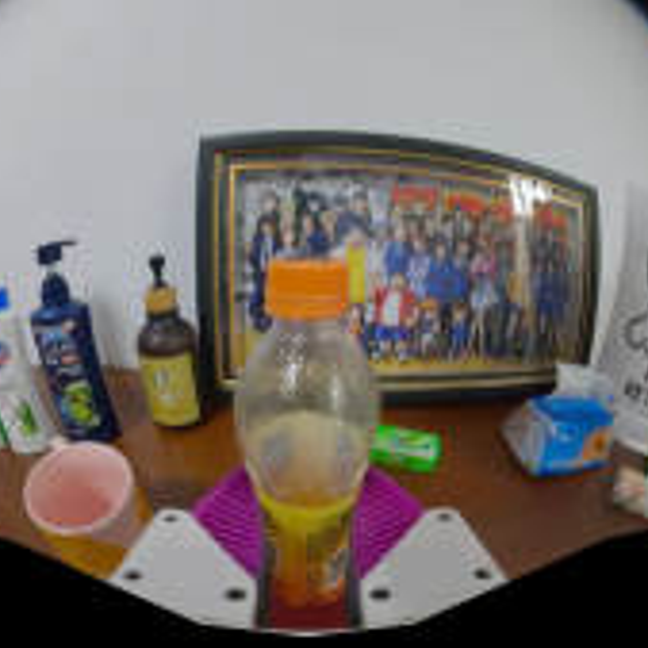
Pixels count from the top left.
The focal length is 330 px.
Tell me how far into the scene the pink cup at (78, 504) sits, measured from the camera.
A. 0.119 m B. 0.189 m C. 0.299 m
B. 0.189 m
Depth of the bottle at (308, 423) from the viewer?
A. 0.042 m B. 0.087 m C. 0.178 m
B. 0.087 m
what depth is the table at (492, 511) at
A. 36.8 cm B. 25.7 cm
B. 25.7 cm
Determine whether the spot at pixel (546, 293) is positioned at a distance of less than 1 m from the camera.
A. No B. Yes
B. Yes
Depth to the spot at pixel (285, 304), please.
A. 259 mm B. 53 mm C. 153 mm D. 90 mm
D. 90 mm
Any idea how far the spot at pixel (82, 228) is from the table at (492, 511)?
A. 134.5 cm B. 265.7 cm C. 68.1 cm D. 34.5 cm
C. 68.1 cm
